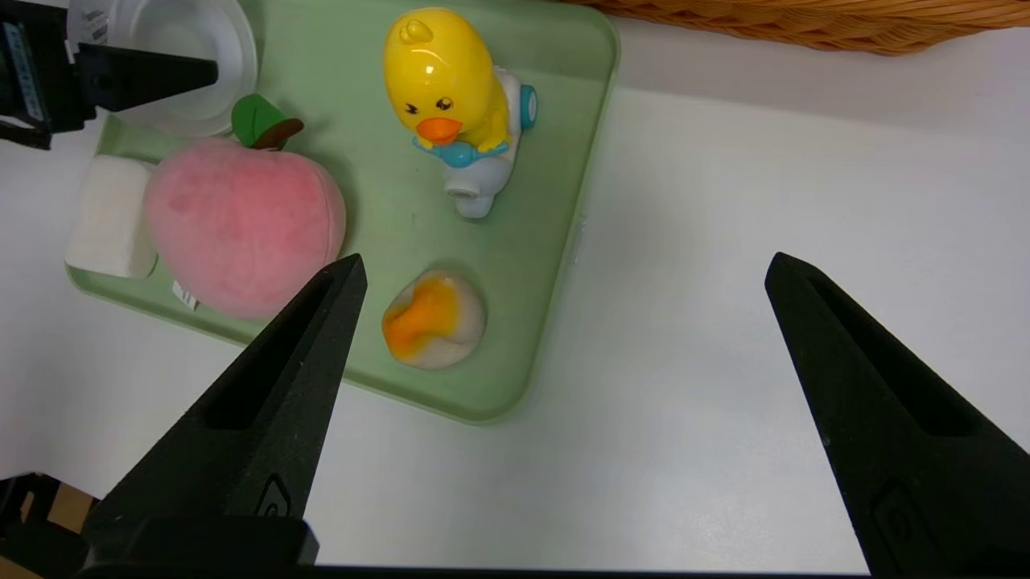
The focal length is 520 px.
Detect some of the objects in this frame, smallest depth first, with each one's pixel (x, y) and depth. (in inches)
1. yellow duck toy: [442, 84]; 9.2 in
2. pink peach plush: [241, 229]; 11.2 in
3. orange and white ball: [438, 320]; 11.4 in
4. white block: [110, 236]; 14.7 in
5. green tray: [320, 59]; 15.1 in

